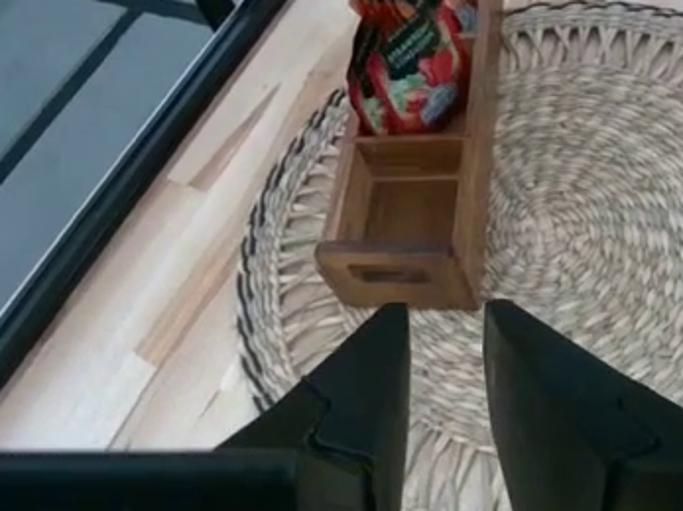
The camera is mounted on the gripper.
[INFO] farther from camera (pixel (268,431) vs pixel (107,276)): pixel (107,276)
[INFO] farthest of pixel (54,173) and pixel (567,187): pixel (54,173)
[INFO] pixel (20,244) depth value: 1716 millimeters
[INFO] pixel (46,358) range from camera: 428 millimeters
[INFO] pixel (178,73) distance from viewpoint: 1852 millimeters
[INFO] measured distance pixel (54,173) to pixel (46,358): 1535 millimeters
